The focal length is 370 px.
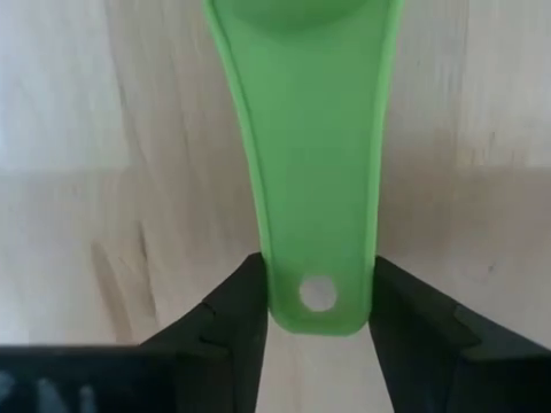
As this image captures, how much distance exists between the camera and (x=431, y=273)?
112 mm

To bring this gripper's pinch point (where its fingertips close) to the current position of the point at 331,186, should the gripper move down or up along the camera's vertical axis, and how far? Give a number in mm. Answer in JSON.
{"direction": "up", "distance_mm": 24}

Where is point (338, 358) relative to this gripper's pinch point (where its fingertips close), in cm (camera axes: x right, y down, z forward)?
(0.8, 3.2, 1.5)

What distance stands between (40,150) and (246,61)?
0.068 metres

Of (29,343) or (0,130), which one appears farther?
(29,343)

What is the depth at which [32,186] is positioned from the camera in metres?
0.112

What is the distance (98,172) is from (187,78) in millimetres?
39

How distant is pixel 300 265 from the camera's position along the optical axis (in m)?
0.100

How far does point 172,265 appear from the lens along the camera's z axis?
11.8 centimetres

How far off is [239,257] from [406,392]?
0.059m

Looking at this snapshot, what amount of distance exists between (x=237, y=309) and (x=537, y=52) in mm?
95

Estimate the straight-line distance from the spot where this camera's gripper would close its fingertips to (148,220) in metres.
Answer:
0.053

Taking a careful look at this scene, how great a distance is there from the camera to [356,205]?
94mm

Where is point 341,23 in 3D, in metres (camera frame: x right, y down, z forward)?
(0.014, -0.039, 0.078)

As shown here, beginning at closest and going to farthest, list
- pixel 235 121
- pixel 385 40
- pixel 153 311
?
pixel 385 40, pixel 235 121, pixel 153 311

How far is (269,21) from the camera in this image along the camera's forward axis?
0.258 feet

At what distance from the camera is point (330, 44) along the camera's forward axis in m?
0.081

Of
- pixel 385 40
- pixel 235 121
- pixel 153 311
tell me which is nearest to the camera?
pixel 385 40

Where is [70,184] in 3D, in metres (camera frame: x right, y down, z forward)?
(-0.061, -0.007, 0.111)

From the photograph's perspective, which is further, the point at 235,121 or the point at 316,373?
the point at 316,373

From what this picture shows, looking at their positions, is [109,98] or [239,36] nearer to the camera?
[239,36]

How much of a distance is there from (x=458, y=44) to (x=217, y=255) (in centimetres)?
8.8

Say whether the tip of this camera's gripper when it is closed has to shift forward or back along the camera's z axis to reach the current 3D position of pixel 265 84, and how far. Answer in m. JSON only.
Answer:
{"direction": "back", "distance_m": 0.023}

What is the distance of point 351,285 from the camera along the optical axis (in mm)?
100

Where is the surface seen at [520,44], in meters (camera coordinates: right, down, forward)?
(0.061, -0.040, 0.090)

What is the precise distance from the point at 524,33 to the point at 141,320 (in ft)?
0.452

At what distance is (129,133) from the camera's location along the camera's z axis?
105 millimetres
